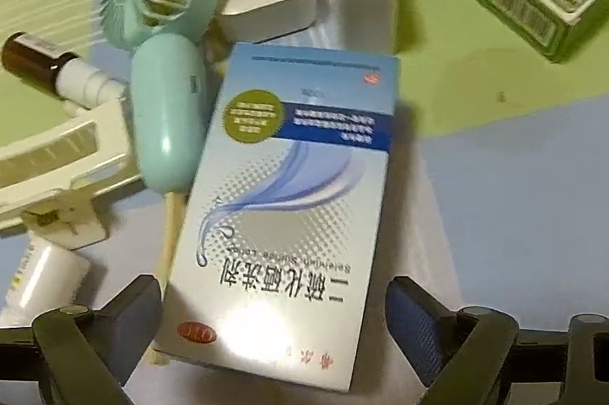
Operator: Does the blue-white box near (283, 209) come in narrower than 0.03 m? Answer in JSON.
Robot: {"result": false}
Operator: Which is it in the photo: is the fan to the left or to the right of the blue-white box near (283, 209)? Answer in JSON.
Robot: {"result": "left"}
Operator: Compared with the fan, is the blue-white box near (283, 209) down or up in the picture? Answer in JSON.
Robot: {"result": "down"}
